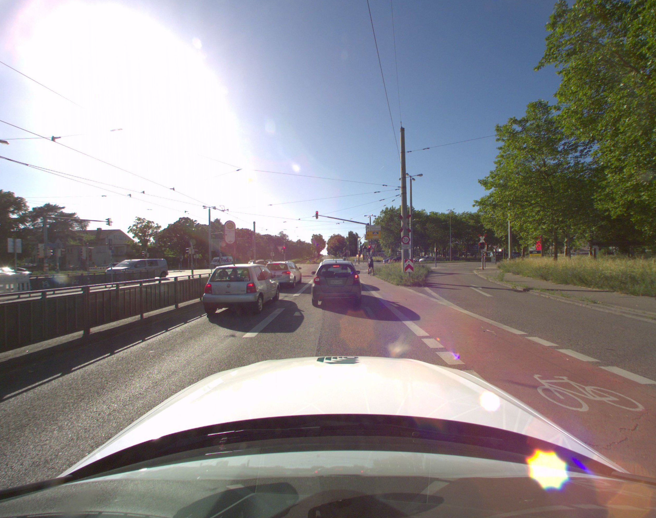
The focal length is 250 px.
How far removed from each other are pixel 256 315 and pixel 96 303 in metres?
3.34

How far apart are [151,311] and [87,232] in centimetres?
8251

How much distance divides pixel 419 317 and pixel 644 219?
967 inches

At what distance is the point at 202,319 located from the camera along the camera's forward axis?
264 inches

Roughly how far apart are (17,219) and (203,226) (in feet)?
126

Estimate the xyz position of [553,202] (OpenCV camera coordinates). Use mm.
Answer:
(18159, -4480, 19938)

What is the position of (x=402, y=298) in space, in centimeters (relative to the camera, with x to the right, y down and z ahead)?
(288, 152, 972)

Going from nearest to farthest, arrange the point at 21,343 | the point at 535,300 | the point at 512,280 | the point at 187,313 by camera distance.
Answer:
the point at 21,343 < the point at 187,313 < the point at 535,300 < the point at 512,280

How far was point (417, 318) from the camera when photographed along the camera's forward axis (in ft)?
21.0

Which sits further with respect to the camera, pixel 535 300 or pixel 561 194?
pixel 561 194

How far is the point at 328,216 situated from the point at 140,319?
24974mm

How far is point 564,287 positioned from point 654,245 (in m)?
14.1

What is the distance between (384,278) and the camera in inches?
722

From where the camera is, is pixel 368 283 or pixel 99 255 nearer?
pixel 368 283

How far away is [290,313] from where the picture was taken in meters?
7.26

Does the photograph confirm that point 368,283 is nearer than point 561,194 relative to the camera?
Yes

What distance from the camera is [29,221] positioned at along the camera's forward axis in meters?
66.9

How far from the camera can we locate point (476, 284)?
1475 centimetres

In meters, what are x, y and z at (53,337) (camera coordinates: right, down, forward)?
(-4.88, 1.38, 4.64)

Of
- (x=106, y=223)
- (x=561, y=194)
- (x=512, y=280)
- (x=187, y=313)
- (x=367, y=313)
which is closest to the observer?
(x=367, y=313)

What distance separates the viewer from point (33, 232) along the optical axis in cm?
6332

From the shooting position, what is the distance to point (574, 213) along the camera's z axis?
1962 centimetres

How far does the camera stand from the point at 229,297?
7162 millimetres
